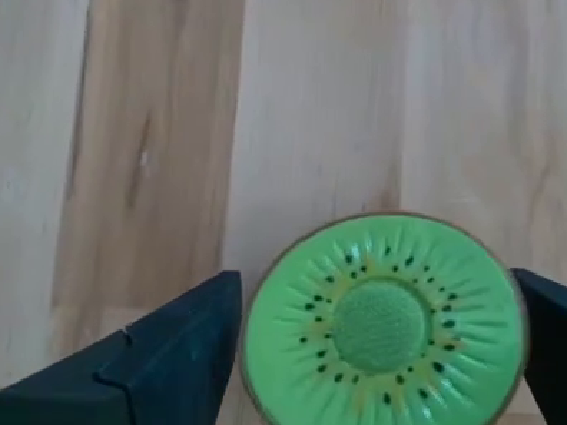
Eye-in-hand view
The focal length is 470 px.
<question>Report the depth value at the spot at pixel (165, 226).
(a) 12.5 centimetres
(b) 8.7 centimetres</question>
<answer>a</answer>
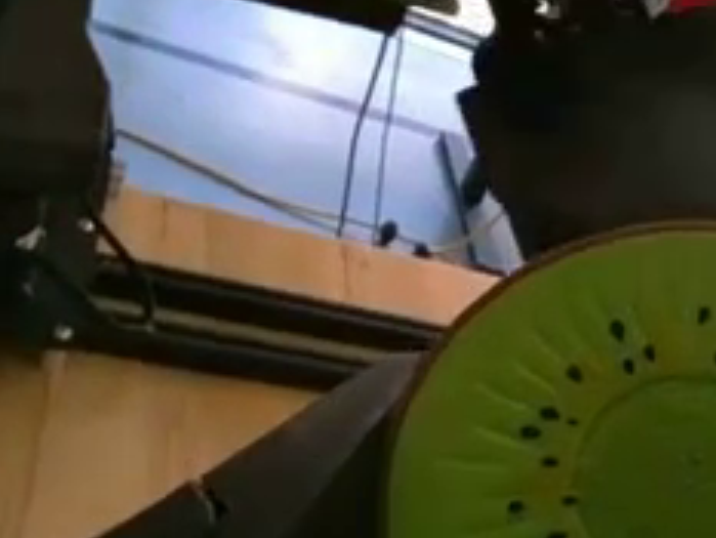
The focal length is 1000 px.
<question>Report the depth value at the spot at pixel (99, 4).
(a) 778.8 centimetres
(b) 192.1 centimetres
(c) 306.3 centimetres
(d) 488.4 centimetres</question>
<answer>c</answer>
